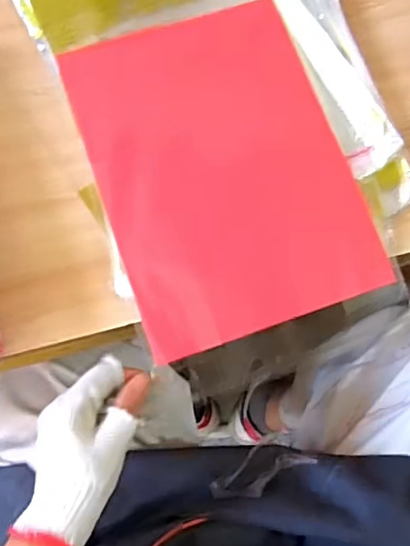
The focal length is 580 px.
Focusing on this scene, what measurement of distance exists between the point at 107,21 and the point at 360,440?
0.47 m

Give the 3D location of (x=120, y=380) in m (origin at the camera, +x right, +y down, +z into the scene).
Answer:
(-0.064, 0.083, 0.452)

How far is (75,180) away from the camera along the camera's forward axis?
0.51 metres

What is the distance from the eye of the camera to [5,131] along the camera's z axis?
20.65 inches

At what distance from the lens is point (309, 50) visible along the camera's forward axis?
523mm

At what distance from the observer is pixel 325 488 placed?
488mm

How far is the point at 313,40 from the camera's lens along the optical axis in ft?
1.73

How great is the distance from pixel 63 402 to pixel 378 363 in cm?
33.6

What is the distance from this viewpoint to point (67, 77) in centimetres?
50.9

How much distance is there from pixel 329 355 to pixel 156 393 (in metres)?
0.31

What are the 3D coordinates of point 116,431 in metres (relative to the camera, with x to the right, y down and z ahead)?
(-0.064, 0.117, 0.429)

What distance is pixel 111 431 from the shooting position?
0.43m

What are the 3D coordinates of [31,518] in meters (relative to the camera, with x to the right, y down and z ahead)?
(-0.120, 0.172, 0.413)

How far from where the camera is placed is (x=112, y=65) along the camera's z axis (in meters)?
0.50

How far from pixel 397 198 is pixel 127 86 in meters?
0.25

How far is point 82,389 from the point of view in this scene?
435 millimetres

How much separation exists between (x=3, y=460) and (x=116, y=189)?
0.889 feet
